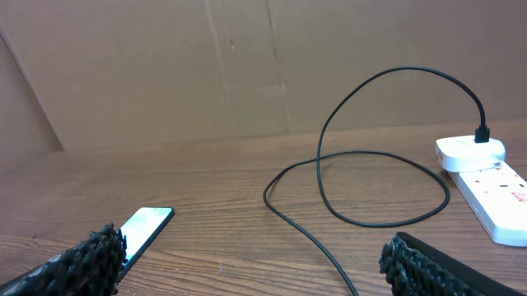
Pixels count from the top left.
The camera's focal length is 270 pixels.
- Current distance from fingertips to the phone?
- approx 389 mm
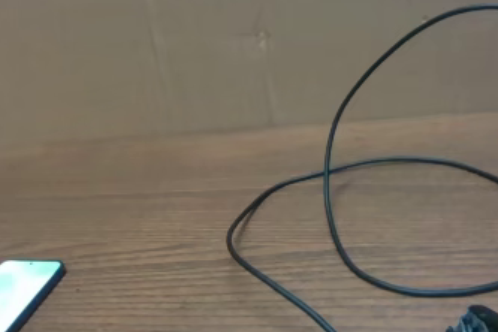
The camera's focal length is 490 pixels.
- Current distance from fingertips to the phone?
- approx 390 mm
